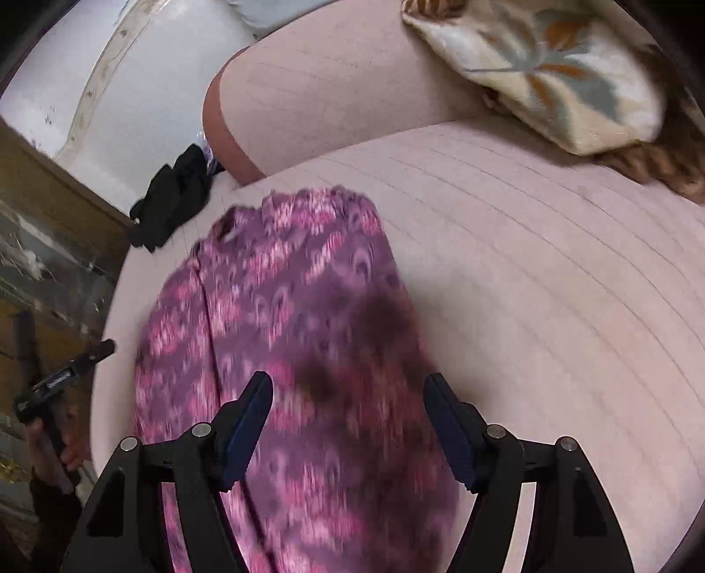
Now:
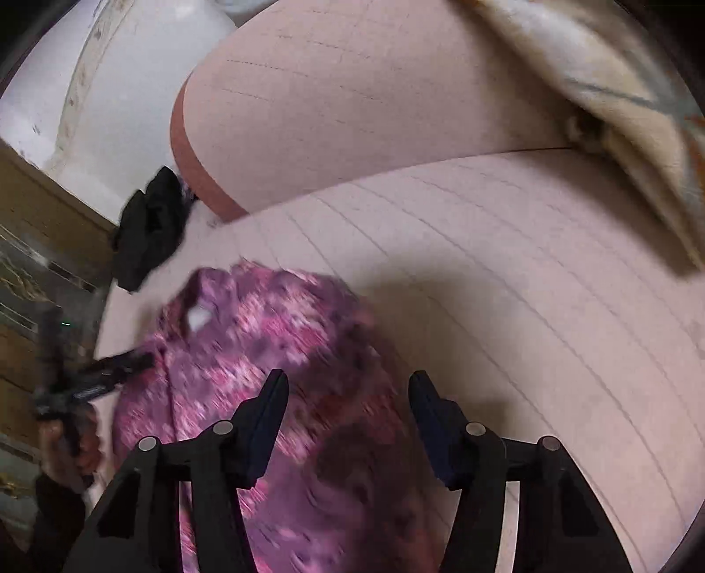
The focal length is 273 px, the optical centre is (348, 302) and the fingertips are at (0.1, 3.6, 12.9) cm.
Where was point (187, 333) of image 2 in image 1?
[226, 245]
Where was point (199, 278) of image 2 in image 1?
[233, 213]
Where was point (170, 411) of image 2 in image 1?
[205, 306]
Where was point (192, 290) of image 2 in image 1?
[227, 221]
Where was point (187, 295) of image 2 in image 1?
[224, 223]
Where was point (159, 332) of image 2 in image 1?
[197, 255]
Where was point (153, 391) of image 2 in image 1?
[185, 300]
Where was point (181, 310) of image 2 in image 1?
[221, 232]
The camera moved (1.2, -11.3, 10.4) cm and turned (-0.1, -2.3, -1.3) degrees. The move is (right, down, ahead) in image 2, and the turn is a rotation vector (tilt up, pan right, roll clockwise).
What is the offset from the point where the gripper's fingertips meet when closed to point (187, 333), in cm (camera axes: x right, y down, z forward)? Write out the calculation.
Match in image 1: (226, 245)
Lens distortion: too large to triangulate
Depth by eye ≈ 24.5 cm
Right of the camera ≈ -16.6 cm
Down from the camera ≈ 3.1 cm
Offset = (right, down, depth) - fingertips = (-16.6, 3.1, 24.5) - (0.1, 3.6, 12.9) = (-16.7, -0.5, 11.6) cm
Between the fingers? no
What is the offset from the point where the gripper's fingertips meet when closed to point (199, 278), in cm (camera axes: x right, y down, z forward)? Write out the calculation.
Match in image 1: (233, 213)
Lens distortion: too large to triangulate
Depth by eye ≈ 25.2 cm
Right of the camera ≈ -15.4 cm
Down from the camera ≈ -2.5 cm
Offset = (right, down, depth) - fingertips = (-15.4, -2.5, 25.2) - (0.1, 3.6, 12.9) = (-15.5, -6.1, 12.3) cm
Between the fingers? no
